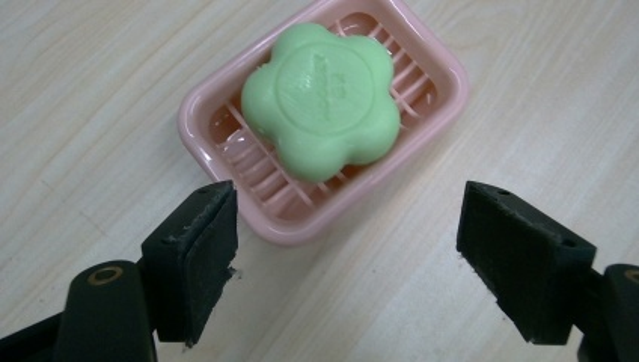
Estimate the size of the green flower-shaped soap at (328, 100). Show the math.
True span ≈ 6.3 cm
Opposite edges: (278, 41), (377, 158)
Span in the image = sqrt((377 - 278)^2 + (158 - 41)^2) = 153 px
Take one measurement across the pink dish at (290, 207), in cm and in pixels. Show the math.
True span ≈ 8.4 cm
Opposite edges: (267, 36), (382, 178)
Span in the image = sqrt((382 - 267)^2 + (178 - 36)^2) = 183 px
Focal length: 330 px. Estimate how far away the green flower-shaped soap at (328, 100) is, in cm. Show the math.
Depth = focal length * true span / span in the image = 330 * 6.3 / 153 = 13.6 cm
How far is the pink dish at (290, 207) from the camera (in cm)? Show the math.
Depth = focal length * true span / span in the image = 330 * 8.4 / 183 = 15.1 cm
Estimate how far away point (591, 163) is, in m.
0.182
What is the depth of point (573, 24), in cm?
19.5
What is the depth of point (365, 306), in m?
0.164
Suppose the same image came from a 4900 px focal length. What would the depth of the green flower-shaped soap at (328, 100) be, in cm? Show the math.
Depth = focal length * true span / span in the image = 4900 * 6.3 / 153 = 201.8 cm
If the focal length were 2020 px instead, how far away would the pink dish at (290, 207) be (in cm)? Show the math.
Depth = focal length * true span / span in the image = 2020 * 8.4 / 183 = 92.7 cm
